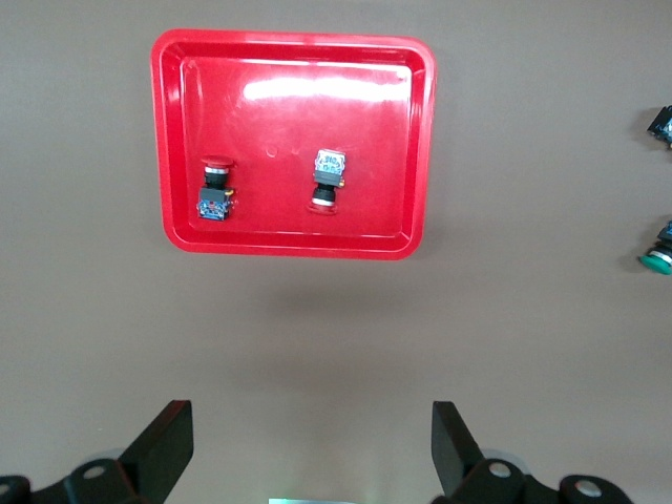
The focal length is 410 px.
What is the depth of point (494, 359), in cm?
59.6
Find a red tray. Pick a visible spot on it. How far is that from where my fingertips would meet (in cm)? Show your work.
Where the fingertips would meet: at (313, 410), depth ≈ 16.4 cm
Red tray: at (259, 99), depth ≈ 50.4 cm
Ahead = object depth - fingertip depth = 50.4 - 16.4 = 34.0 cm
Right of the fingertips ≈ -8.8 cm
Down from the fingertips ≈ -25.8 cm
Total distance = √(ahead² + right² + down²) = √(34.0² + (-8.8)² + (-25.8)²) = 43.6 cm
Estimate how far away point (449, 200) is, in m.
0.535
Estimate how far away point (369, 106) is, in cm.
50.5
